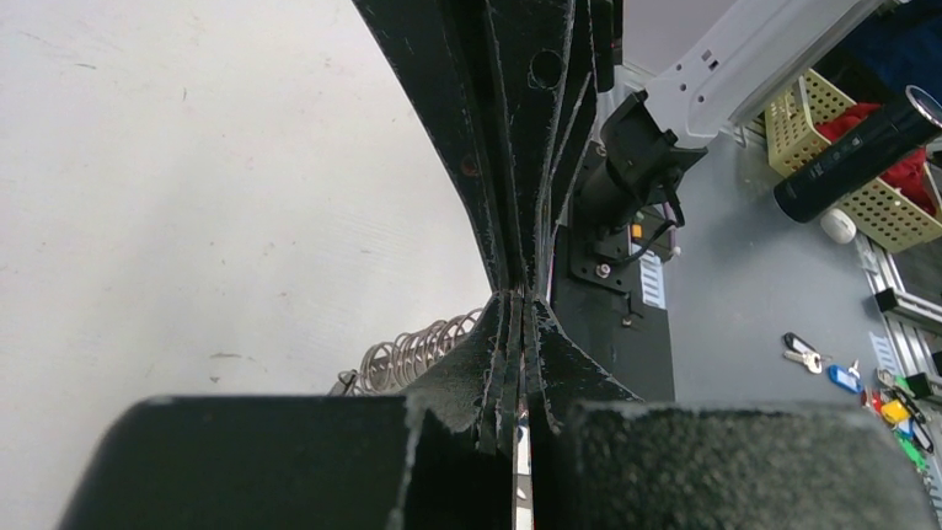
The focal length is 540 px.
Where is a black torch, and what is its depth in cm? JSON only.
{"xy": [910, 121], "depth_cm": 61.5}
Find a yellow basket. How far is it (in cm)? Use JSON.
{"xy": [895, 223], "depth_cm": 79.7}
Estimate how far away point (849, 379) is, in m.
0.617
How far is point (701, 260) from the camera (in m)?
0.617
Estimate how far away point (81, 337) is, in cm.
32.0
